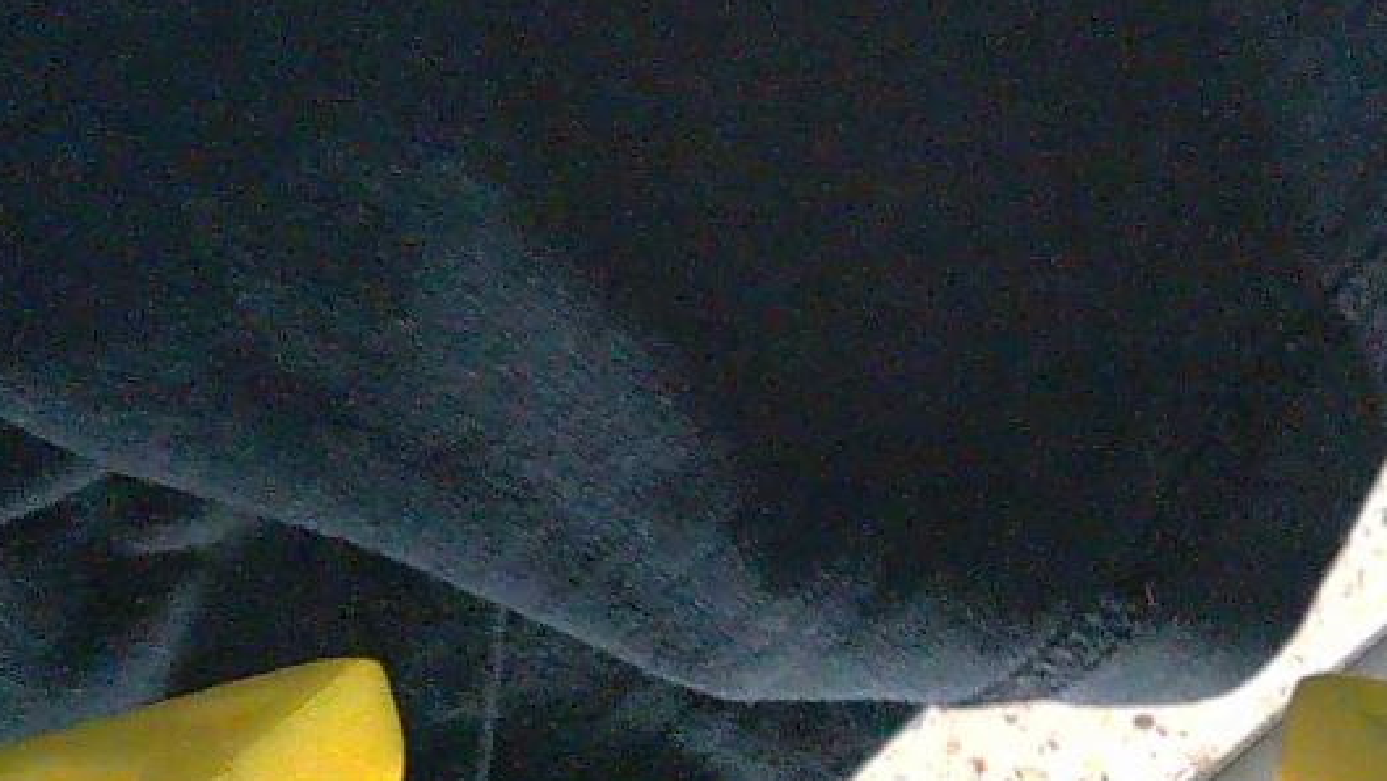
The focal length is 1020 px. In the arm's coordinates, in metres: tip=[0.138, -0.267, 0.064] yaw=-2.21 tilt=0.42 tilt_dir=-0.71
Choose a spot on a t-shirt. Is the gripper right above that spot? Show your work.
T-shirt: at (724, 247)
Going straight down, the gripper lands at: (827, 616)
Offset right in the image ~ -0.013 m
Offset up in the image ~ 0.045 m
Image right, in the arm's axes = (cos(yaw), sin(yaw)) = (cos(-2.21), sin(-2.21)) = (-0.597, -0.803)
Image up, in the arm's axes = (-sin(yaw), cos(yaw)) = (0.803, -0.597)
Move = offset right * image right + offset up * image up = -0.013 * (-0.597, -0.803) + 0.045 * (0.803, -0.597) = (0.044, -0.016) m
Target = tip + move = (0.138, -0.267) + (0.044, -0.016) = (0.182, -0.283) m
Length of the move = sqrt(0.044**2 + (-0.016)**2) = 0.047 m
Lined up (within 0.02 m)? 0.047 >= 0.02, so no
